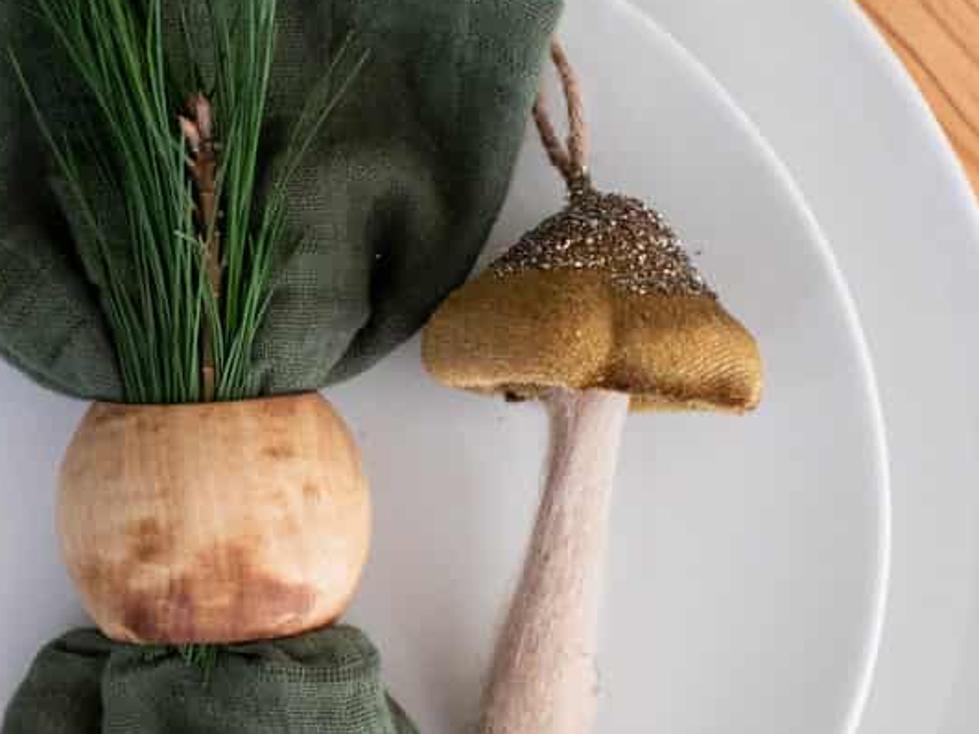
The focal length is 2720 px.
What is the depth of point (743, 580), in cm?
47.3
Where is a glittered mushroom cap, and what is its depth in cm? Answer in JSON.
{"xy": [594, 318], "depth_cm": 42.9}
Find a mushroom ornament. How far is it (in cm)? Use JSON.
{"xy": [583, 367], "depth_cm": 42.8}
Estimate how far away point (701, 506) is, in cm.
47.5
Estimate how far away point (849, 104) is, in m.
0.478
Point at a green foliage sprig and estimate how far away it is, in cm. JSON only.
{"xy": [170, 59], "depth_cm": 44.9}
